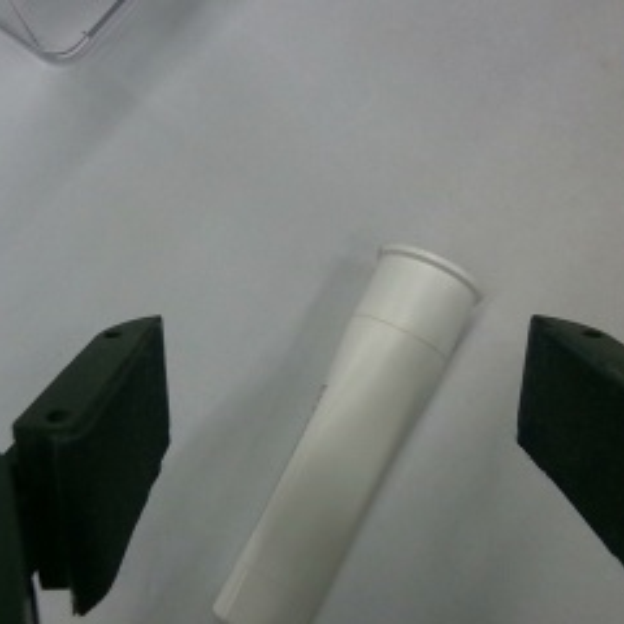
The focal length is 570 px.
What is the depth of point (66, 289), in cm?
14.8
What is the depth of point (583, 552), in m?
0.134
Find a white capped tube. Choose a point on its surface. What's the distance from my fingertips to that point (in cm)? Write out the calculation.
Where the fingertips would meet: pixel (346, 349), depth: about 11.4 cm
White capped tube: pixel (360, 440), depth: about 11.9 cm
Ahead = object depth - fingertip depth = 11.9 - 11.4 = 0.5 cm
Right of the fingertips: about 0.3 cm
Down from the fingertips: about 2.0 cm
Total distance = sqrt(ahead^2 + right^2 + down^2) = sqrt(0.5^2 + 0.3^2 + 2.0^2) = 2.1 cm
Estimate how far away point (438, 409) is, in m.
0.141
